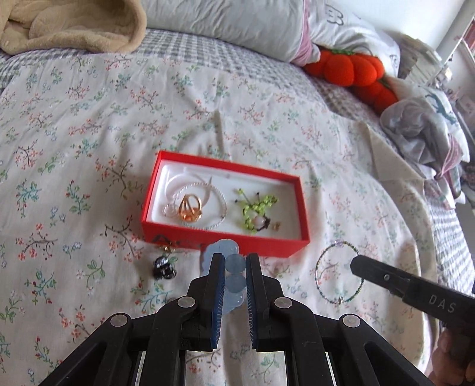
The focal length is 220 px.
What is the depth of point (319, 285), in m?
0.269
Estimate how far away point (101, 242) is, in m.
0.205
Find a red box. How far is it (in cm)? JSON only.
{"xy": [267, 246], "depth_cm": 23.4}
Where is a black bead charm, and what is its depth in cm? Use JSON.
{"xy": [164, 267], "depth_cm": 21.0}
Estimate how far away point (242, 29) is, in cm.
53.6
